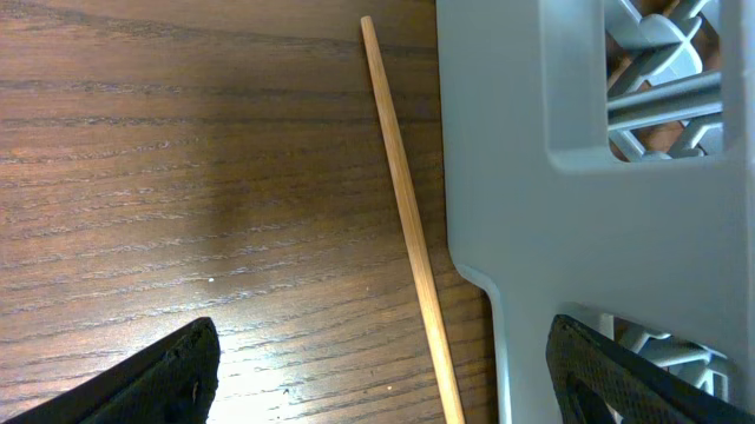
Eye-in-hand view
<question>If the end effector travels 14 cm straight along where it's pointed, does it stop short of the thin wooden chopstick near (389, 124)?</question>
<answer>No</answer>
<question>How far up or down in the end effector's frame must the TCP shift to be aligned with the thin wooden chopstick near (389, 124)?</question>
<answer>Up 4.0 cm</answer>
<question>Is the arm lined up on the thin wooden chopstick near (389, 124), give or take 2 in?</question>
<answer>Yes</answer>
